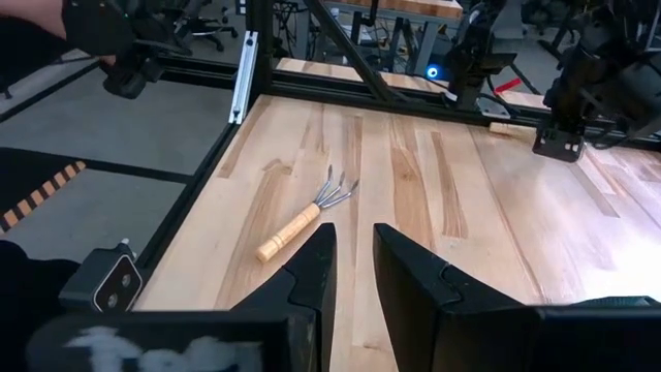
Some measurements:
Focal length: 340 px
**Question:** So is the spot at (328, 165) further from the camera than 60cm, would you say? Reply YES or NO.
**Answer:** NO

**Question:** Where along the depth axis is the spot at (536, 236), counting from the camera? (Unit: cm) Tell me briefly.
**Answer:** Roughly 39.8cm.

**Question:** What's the distance between the spot at (328, 165) and the spot at (561, 165)? (Unit: cm) Tell me briefly.
**Answer:** roughly 36.9cm

**Question:** Give me the range from the camera to the spot at (317, 197). (Unit: cm) Answer in a sentence.
**Answer:** It's roughly 40.7cm from the lens.

**Question:** How far does the camera sit from the spot at (354, 105)? (Unit: cm) Tell me briefly.
**Answer:** Looks like 59.6cm.

**Question:** What's the range from the camera to the spot at (292, 146)? (Unit: cm) Answer in a sentence.
**Answer:** I'd say 48.7cm.

**Question:** What distance is the spot at (274, 151) from the camera at? (Unit: cm) Tell me briefly.
**Answer:** Looks like 47.1cm.

